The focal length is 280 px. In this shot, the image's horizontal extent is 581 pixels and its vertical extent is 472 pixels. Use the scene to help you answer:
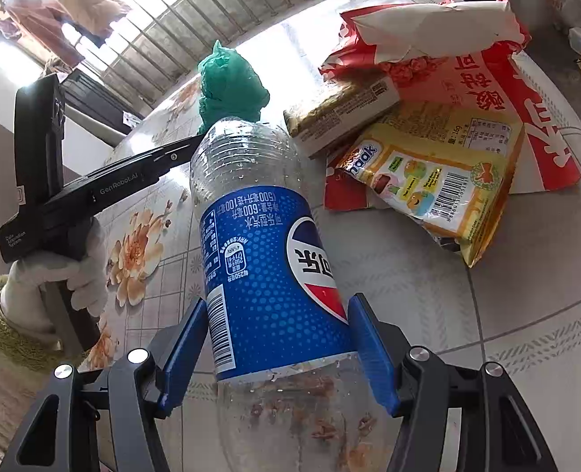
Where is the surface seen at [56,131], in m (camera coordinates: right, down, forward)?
(-0.145, -0.066, 0.116)

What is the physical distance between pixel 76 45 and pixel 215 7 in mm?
1207

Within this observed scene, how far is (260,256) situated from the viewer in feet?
0.341

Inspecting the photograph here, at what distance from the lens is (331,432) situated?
0.407 ft

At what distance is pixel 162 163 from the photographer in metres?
0.156

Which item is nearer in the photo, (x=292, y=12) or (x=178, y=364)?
(x=178, y=364)

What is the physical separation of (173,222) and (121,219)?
0.492ft

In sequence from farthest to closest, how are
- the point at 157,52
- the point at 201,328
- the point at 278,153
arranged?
the point at 157,52 → the point at 278,153 → the point at 201,328

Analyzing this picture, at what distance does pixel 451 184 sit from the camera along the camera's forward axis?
118mm

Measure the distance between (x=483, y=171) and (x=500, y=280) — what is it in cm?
5.8

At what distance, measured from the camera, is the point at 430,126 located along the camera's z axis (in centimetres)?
14.2

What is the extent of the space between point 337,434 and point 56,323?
214 mm

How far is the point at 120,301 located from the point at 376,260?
28.9cm

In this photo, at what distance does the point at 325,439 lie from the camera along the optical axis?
124 millimetres

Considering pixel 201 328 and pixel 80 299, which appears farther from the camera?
pixel 80 299

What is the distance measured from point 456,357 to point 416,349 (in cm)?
6.6

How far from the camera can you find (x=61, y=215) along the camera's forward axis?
0.403 ft

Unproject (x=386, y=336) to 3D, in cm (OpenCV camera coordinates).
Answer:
(3.2, 3.4, 8.4)

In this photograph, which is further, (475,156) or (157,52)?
(157,52)

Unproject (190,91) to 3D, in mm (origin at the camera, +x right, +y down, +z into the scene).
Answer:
(-170, -250, 406)

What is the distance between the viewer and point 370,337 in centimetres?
8.7

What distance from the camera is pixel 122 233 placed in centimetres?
33.4

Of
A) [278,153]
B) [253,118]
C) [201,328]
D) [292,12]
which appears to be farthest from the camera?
[292,12]
